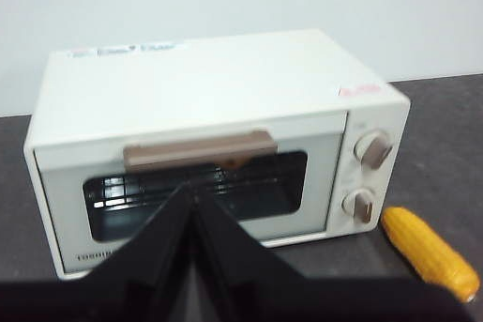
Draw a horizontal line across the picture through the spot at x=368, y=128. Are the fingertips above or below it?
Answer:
below
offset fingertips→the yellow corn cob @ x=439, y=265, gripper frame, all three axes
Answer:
right by 0.257 meters / down by 0.234 meters / forward by 0.255 meters
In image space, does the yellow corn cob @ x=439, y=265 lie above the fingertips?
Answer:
no
